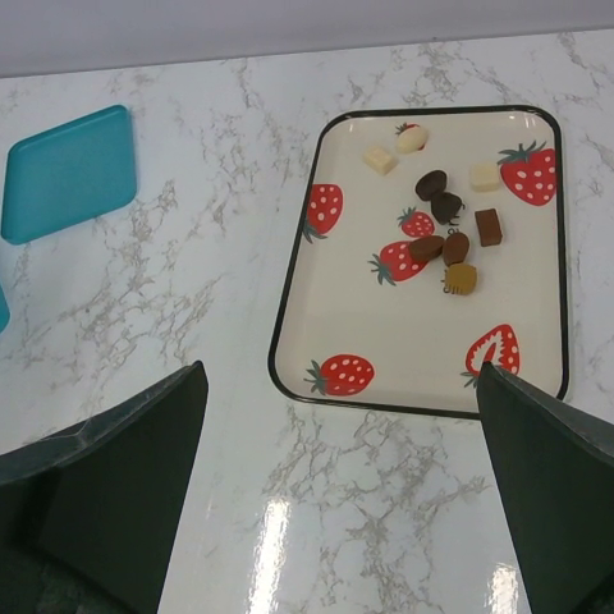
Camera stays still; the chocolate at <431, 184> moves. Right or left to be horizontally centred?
left

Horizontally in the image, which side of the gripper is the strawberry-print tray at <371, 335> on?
right

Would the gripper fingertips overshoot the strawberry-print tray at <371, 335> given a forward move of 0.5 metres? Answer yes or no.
yes

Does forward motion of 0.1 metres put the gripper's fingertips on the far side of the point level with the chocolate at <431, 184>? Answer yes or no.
no

